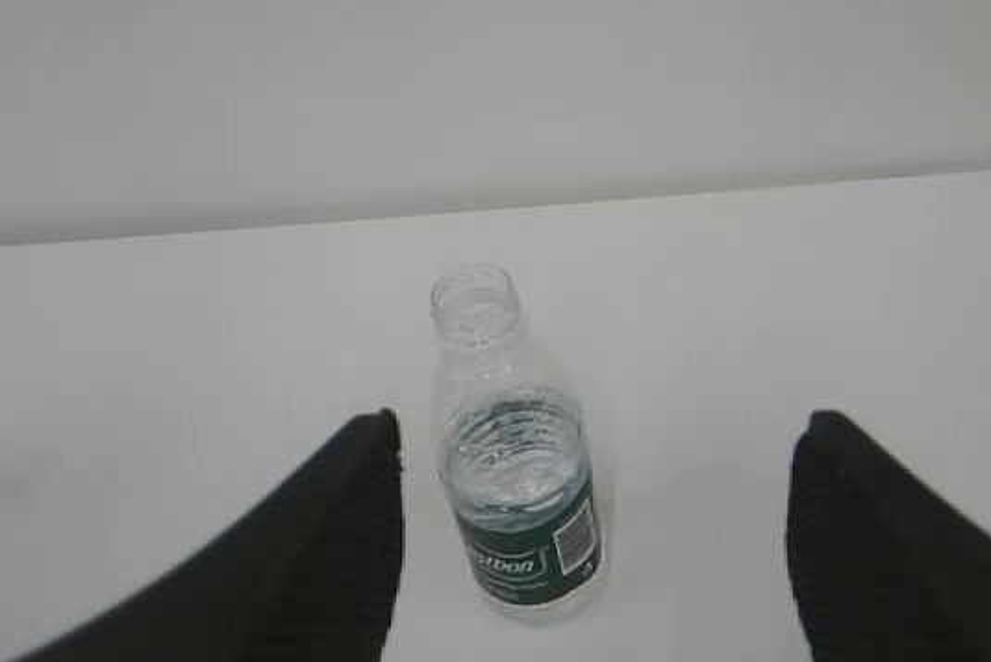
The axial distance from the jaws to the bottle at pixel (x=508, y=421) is 185 mm.
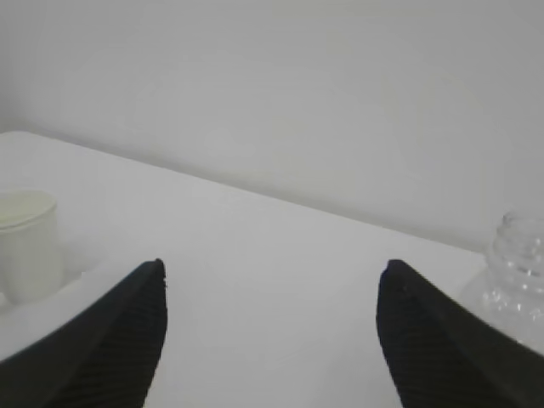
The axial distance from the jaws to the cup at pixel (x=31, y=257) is 210 mm.
